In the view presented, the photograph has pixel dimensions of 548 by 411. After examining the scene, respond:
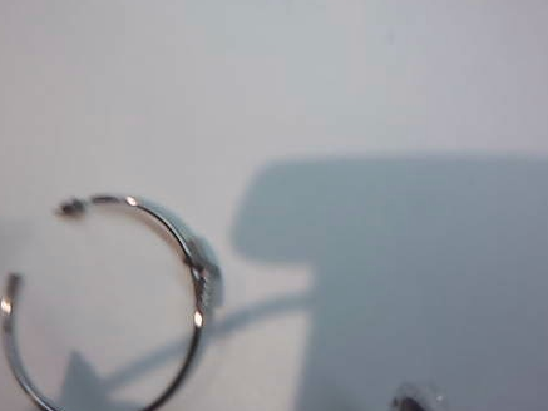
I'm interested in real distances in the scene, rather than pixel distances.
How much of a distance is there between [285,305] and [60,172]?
0.070 m

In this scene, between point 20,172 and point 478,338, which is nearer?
point 478,338

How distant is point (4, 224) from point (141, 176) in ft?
0.132

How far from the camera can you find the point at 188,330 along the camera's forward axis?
138 mm

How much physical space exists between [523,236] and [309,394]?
0.194ft

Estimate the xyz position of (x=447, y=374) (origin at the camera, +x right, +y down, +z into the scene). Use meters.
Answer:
(0.037, 0.036, 0.128)

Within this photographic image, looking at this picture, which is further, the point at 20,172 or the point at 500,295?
the point at 20,172

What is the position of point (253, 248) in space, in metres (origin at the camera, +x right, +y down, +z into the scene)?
(-0.005, 0.011, 0.140)

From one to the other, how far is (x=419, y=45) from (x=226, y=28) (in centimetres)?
5.1

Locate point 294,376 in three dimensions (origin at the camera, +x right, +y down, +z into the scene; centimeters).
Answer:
(0.4, 3.9, 13.2)

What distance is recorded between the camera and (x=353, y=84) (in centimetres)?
14.5

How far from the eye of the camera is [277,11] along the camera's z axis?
0.152 metres

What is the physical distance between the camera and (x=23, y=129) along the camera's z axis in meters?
0.156

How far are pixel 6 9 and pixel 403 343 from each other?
0.145m

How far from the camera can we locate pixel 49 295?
14.5 centimetres

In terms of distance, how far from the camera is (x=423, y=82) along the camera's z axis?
14.2cm

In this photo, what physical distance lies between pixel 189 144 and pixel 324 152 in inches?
1.38

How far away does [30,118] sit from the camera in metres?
0.156

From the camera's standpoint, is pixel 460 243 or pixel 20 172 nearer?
pixel 460 243

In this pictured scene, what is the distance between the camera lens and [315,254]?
137 millimetres

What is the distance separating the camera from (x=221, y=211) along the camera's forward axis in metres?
0.143
